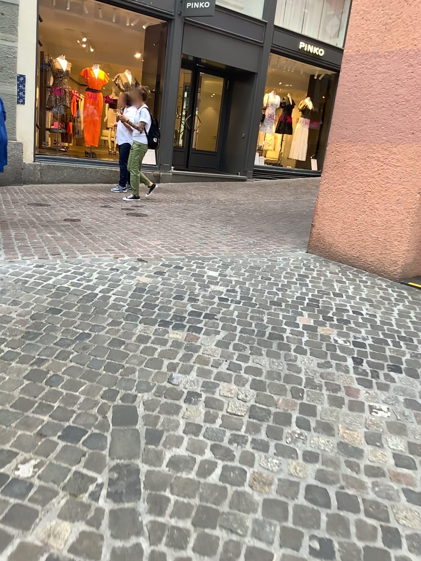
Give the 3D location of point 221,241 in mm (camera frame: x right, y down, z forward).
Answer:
(121, -341, 4777)

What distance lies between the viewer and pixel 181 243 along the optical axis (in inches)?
181

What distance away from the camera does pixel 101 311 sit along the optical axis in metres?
2.96

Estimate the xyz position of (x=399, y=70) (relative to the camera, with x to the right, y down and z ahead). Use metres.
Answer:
(1.57, -1.69, 3.87)

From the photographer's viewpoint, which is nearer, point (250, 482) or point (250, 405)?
point (250, 482)

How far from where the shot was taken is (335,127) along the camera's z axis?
4344 millimetres

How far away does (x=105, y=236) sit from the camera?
4.61m

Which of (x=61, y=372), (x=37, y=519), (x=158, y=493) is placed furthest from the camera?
(x=61, y=372)

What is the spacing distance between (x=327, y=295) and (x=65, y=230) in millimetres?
2720

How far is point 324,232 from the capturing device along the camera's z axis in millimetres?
4535

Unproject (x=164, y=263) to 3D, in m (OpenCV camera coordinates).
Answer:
(-0.39, -0.10, 4.00)

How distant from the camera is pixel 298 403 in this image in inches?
89.3

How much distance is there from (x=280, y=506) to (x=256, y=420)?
0.47 meters

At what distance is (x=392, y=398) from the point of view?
237cm

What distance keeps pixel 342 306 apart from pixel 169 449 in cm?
194

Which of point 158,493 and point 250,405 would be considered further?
point 250,405

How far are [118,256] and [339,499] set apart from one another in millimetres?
2813

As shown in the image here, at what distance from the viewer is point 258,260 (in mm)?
4270

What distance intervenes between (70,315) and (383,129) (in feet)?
9.90

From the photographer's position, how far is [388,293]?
12.2 ft

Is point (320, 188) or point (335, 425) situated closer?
point (335, 425)

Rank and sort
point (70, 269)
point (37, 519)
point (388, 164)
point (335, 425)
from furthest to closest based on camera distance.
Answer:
point (388, 164)
point (70, 269)
point (335, 425)
point (37, 519)

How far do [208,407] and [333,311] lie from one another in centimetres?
148
